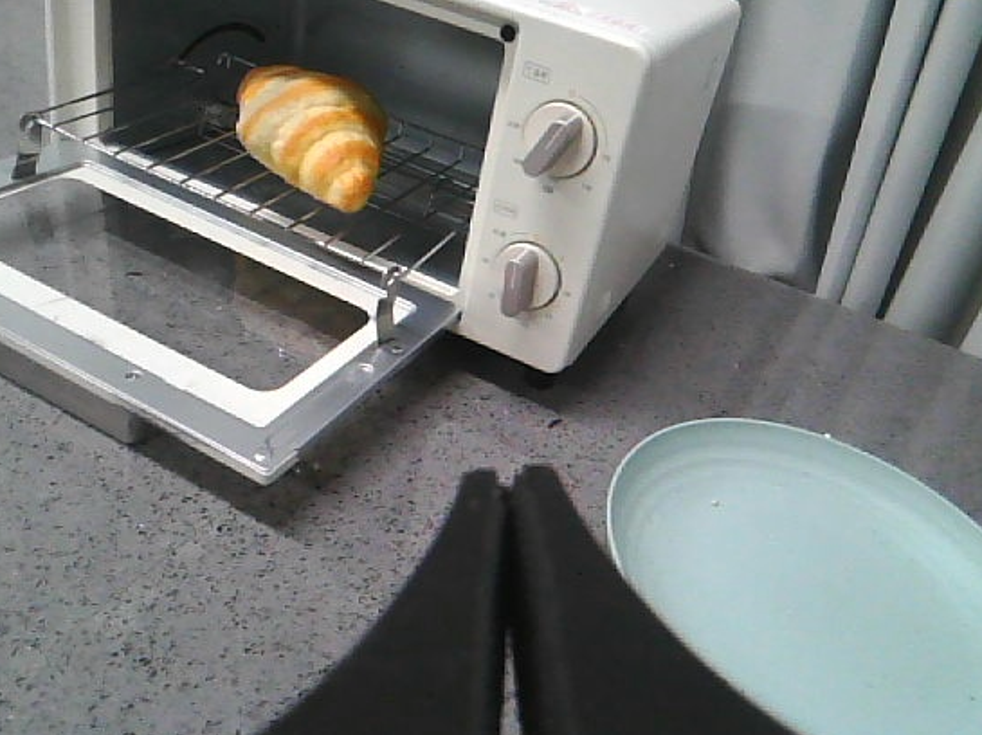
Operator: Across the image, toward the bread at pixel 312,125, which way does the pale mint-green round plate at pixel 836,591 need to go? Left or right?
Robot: Left
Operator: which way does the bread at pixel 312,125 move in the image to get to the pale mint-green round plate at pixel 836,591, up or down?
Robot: Down
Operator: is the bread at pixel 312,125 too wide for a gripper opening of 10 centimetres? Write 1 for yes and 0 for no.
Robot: 0
